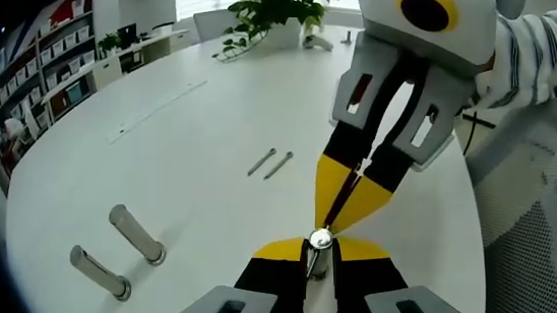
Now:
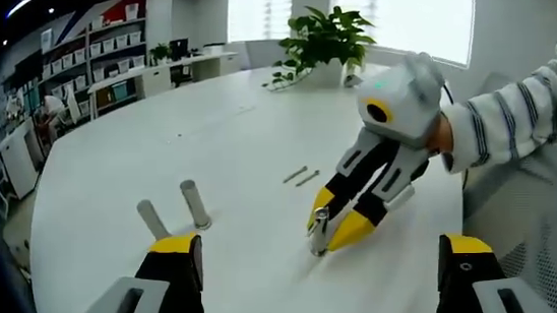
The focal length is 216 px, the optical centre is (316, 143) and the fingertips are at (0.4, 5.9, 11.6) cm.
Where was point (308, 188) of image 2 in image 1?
[281, 178]
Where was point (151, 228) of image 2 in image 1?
[95, 278]
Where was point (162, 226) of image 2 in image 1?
[107, 272]
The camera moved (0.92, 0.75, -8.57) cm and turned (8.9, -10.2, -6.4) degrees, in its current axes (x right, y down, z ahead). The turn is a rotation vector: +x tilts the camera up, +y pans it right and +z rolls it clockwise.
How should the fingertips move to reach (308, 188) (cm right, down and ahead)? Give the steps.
Same point in image 1: (281, 178)
Lens distortion: small
With the camera's turn undone = (281, 178) rotated by (-8.9, 10.2, 6.4) degrees = (314, 211)
Parallax in y = 211 - 188 = 23 px
Pixels from centre = 211 - 143 = 68 px
Depth = (focal length * move down - pixels from centre * move ahead) / parallax = (216 * 0.75 - 68 * (-8.57)) / 23 = (162 - (-582.76)) / 23 = 744.76 / 23 = 32.4 cm
Right of the camera = (x - centre x) * depth / focal length = (308 - 316) * 32.4 / 216 = -1.2 cm
Down from the camera = (y - centre y) * depth / focal length = (188 - 143) * 32.4 / 216 = 6.8 cm
From the fingertips = (right, down, depth) - fingertips = (-1.2, 6.8, 32.4) - (0.4, 5.9, 11.6) = (-1.6, 0.9, 20.8) cm
Would the fingertips close on that exact spot? no
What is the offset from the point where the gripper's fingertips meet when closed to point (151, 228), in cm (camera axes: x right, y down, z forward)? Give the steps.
Same point in image 1: (95, 278)
Lens distortion: too large to triangulate
Depth ≈ 17.2 cm
Right of the camera ≈ -18.0 cm
Down from the camera ≈ 9.2 cm
From the fingertips = (right, down, depth) - fingertips = (-18.0, 9.2, 17.2) - (0.4, 5.9, 11.6) = (-18.4, 3.3, 5.6) cm
Would the fingertips close on that exact spot? no
